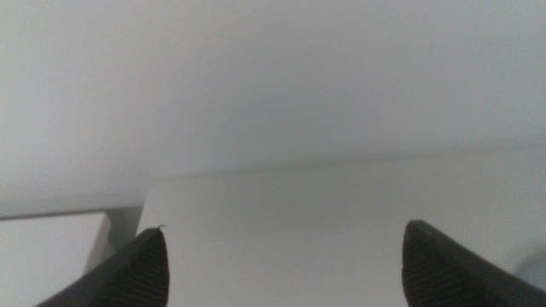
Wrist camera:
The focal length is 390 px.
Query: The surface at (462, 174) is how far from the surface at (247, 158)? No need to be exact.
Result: Around 31 centimetres.
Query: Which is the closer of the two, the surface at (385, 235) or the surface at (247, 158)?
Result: The surface at (385, 235), it seems.
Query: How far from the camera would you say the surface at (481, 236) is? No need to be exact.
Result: 47 centimetres, roughly.
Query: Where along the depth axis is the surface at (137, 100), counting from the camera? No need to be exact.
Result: It's about 51 centimetres away.
